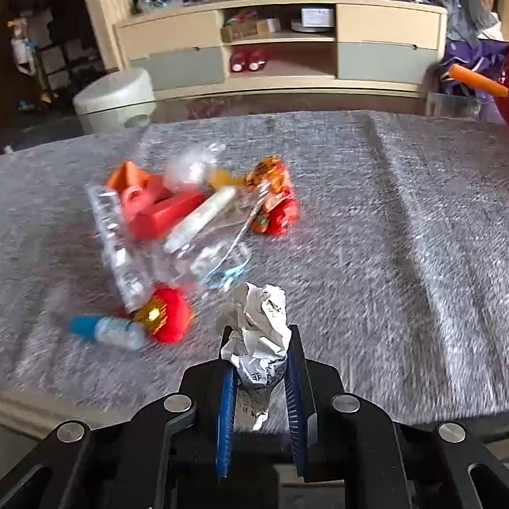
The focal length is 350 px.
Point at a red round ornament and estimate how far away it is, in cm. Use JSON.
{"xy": [172, 313], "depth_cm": 21.7}
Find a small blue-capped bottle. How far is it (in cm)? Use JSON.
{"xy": [104, 327], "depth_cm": 22.0}
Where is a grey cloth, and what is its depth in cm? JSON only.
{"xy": [427, 232], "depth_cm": 27.5}
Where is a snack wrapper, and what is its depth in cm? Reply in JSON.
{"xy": [274, 203], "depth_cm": 25.9}
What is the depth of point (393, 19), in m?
1.139
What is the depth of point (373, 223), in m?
0.289
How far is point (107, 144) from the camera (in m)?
0.454
